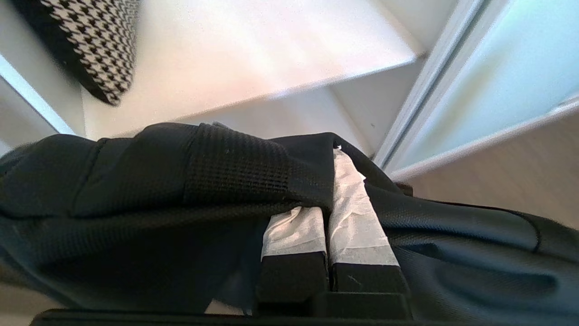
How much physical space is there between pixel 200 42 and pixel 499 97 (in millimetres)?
823

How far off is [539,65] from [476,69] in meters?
0.276

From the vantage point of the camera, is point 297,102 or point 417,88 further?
point 297,102

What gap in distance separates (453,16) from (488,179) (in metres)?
0.853

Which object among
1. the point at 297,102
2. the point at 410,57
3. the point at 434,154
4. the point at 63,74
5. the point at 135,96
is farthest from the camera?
the point at 297,102

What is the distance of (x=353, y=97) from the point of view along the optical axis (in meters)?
1.142

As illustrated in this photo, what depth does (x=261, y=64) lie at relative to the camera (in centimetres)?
69.4

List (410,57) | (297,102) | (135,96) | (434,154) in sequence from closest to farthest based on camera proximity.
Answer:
1. (135,96)
2. (410,57)
3. (434,154)
4. (297,102)

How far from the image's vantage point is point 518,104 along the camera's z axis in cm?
93.5

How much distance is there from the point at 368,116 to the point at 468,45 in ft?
1.630

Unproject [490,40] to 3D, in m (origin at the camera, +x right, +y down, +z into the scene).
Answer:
(0.396, -0.247, 0.579)

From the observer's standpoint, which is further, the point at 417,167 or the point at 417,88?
the point at 417,167

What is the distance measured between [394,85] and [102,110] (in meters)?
0.758

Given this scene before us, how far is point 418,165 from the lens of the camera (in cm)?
106.0

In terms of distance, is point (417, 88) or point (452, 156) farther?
point (452, 156)

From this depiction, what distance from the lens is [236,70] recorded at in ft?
2.227

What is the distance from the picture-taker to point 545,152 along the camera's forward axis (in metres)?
1.297

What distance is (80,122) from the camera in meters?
0.527

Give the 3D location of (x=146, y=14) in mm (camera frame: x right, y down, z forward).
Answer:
(-387, -411, 795)

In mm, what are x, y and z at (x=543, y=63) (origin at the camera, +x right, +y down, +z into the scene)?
(664, -269, 768)

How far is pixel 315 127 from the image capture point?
3.989 feet

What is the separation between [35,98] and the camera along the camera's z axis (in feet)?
1.363

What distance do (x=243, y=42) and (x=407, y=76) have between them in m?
0.453
